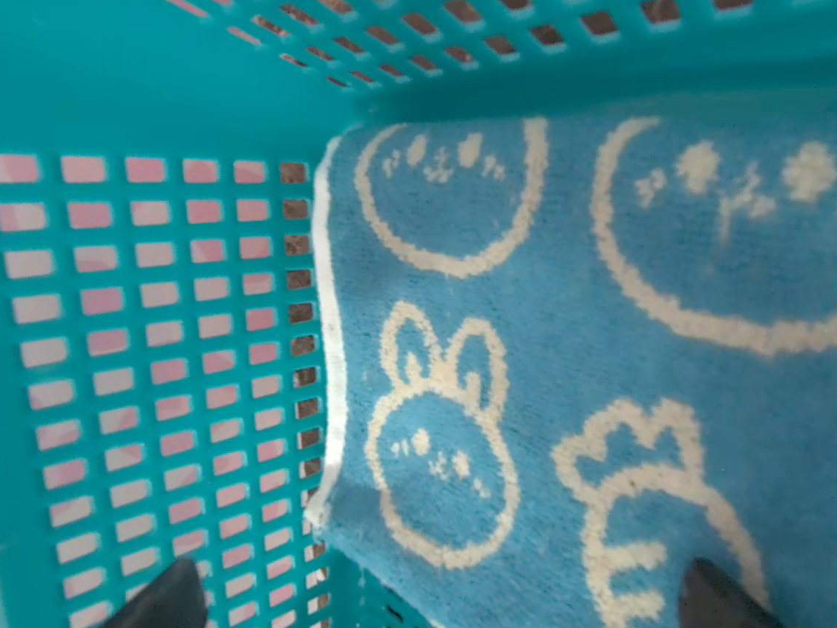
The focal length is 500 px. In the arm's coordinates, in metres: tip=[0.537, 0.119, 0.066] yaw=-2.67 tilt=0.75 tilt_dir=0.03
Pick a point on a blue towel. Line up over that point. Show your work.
Blue towel: pixel (786, 347)
Where the gripper would land: (519, 514)
Gap right in the picture: about 0.049 m
Gap up in the picture: about 0.047 m
Picture right, in the arm's axes = (cos(yaw), sin(yaw)) = (cos(-2.67), sin(-2.67)) = (-0.891, -0.454)
Picture up, in the arm's axes = (-sin(yaw), cos(yaw)) = (0.454, -0.891)
Move = gap right * picture right + gap up * picture up = 0.049 * (-0.891, -0.454) + 0.047 * (0.454, -0.891) = (-0.022, -0.064) m
Goal = tip + move = (0.537, 0.119) + (-0.022, -0.064) = (0.515, 0.055) m
Length of the move = sqrt((-0.022)^2 + (-0.064)^2) = 0.068 m
Lined up before the move (within 0.02 m)? 0.068 >= 0.02, so no
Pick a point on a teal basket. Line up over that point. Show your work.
Teal basket: pixel (134, 34)
Where the gripper would land: (519, 514)
Gap right in the picture: about -0.077 m
Gap up in the picture: about 0.104 m
Picture right, in the arm's axes = (cos(yaw), sin(yaw)) = (cos(-2.67), sin(-2.67)) = (-0.891, -0.454)
Picture up, in the arm's axes = (-sin(yaw), cos(yaw)) = (0.454, -0.891)
Move = gap right * picture right + gap up * picture up = -0.077 * (-0.891, -0.454) + 0.104 * (0.454, -0.891) = (0.116, -0.058) m
Goal = tip + move = (0.537, 0.119) + (0.116, -0.058) = (0.653, 0.061) m
Length of the move = sqrt(0.116^2 + (-0.058)^2) = 0.130 m
Lined up before the move (within 0.02 m)? 0.130 >= 0.02, so no
